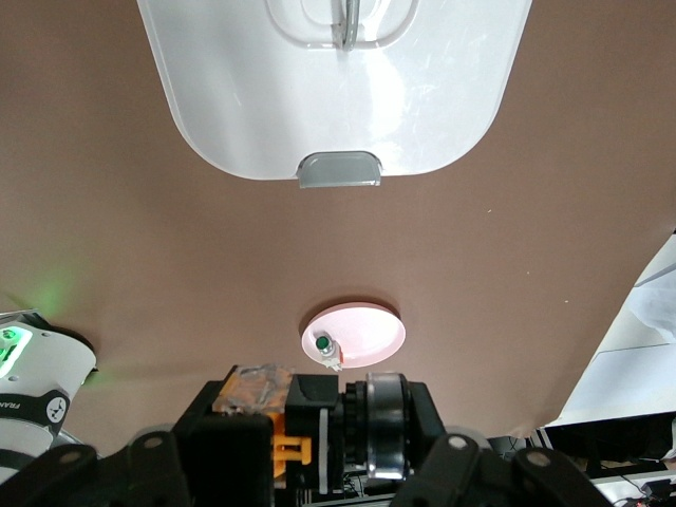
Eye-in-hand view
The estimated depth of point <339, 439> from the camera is 13.0 cm.
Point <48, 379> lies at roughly 62.6 cm from the camera.
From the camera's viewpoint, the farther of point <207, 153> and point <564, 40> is point <564, 40>.
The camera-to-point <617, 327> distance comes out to 80.5 cm.
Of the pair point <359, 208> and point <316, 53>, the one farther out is point <359, 208>.
